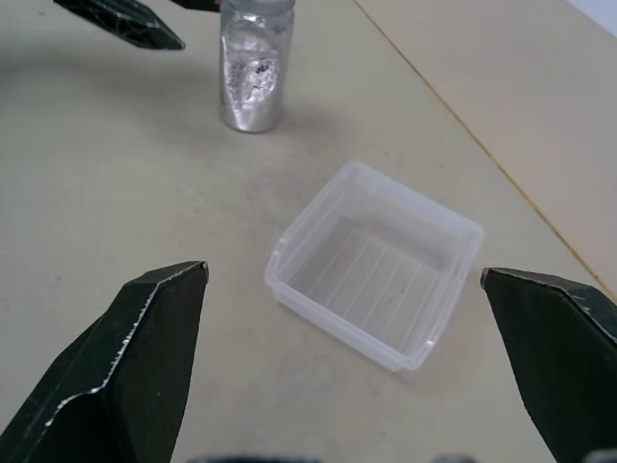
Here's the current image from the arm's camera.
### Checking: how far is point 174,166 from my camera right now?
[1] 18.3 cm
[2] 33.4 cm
[2]

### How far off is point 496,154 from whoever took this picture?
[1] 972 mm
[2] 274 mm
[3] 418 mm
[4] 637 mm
[3]

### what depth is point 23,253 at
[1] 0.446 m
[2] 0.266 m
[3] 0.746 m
[2]

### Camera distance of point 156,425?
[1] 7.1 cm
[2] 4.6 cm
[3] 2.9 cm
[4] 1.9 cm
[1]

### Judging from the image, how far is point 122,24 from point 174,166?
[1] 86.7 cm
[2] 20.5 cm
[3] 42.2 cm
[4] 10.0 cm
[4]

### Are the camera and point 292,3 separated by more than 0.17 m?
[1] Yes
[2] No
[1]

